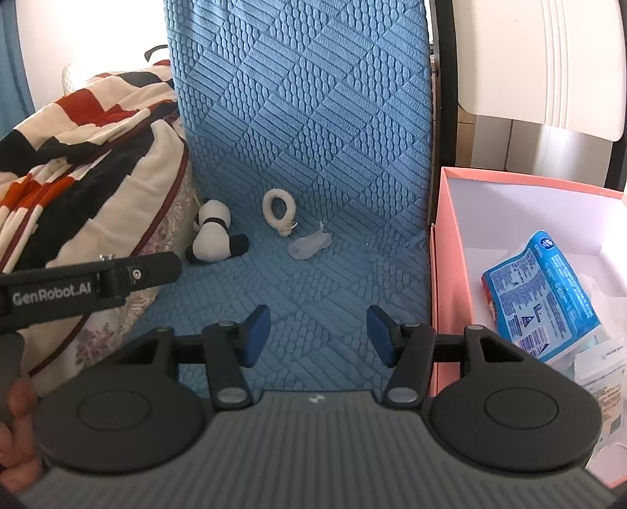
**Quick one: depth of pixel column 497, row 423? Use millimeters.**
42

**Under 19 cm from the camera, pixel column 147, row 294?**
nope

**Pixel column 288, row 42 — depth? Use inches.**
11.7

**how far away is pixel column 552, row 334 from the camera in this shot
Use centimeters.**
18.9

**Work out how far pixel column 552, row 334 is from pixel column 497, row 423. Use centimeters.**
23.4

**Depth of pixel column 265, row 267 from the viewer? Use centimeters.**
39.2

